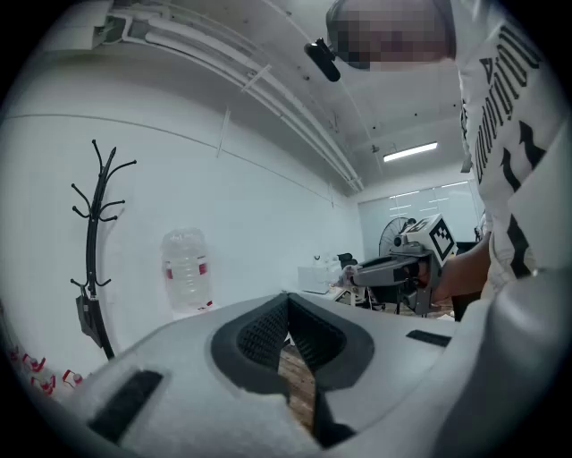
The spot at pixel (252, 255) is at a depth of 127.9 cm.
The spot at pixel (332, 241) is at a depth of 265.0 cm.
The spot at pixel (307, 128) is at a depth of 161.5 cm.
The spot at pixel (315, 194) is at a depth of 242.6 cm.
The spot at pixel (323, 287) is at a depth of 115.8 cm.
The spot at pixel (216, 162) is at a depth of 111.5 cm.
